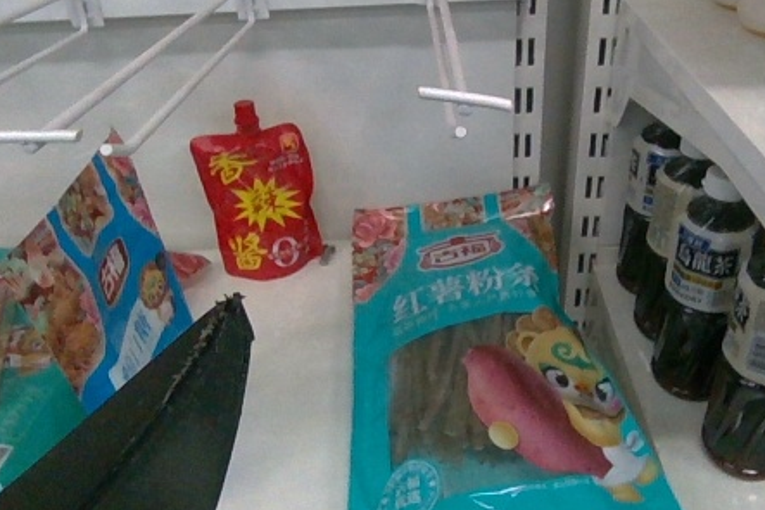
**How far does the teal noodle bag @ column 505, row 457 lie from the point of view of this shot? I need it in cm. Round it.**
Maybe 44 cm.

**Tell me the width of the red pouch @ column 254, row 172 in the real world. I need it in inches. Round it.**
About 4 in, judging by the image.

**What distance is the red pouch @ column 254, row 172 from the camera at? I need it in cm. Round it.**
Maybe 62 cm.

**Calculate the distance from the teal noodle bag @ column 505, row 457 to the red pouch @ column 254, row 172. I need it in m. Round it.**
I get 0.33 m.

